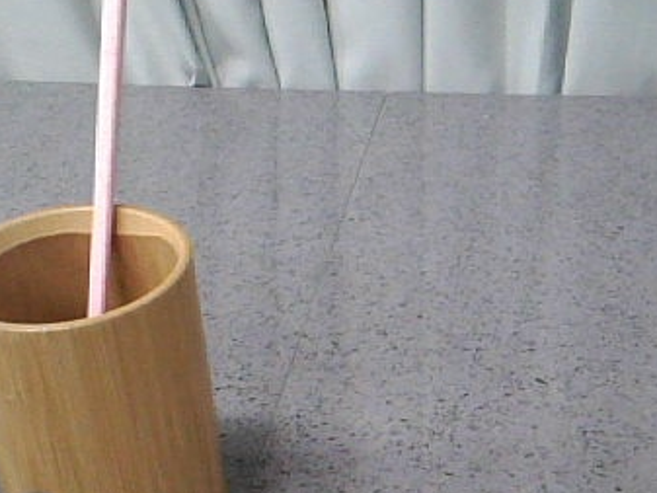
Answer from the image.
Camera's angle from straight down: 59°
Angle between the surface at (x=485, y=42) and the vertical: 2°
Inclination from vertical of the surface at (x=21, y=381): 0°
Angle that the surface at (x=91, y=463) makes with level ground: 89°
